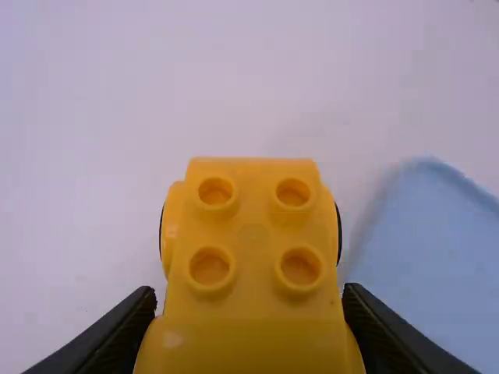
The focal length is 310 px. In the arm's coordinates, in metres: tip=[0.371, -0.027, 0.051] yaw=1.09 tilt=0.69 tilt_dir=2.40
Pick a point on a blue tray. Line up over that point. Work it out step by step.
Blue tray: pixel (425, 255)
Where the gripper would land: (252, 302)
Offset right in the image ≈ 0.138 m
Offset up in the image ≈ 0.013 m
Image right, in the arm's axes = (cos(yaw), sin(yaw)) = (cos(1.09), sin(1.09)) = (0.462, 0.887)
Image up, in the arm's axes = (-sin(yaw), cos(yaw)) = (-0.887, 0.462)
Move = offset right · image right + offset up · image up = 0.138 · (0.462, 0.887) + 0.013 · (-0.887, 0.462) = (0.052, 0.128) m
New position = tip + move = (0.371, -0.027) + (0.052, 0.128) = (0.423, 0.101) m
Length of the move = √(0.052² + 0.128²) = 0.138 m
Already lined up (within 0.02 m)? 0.138 ≥ 0.02, so no
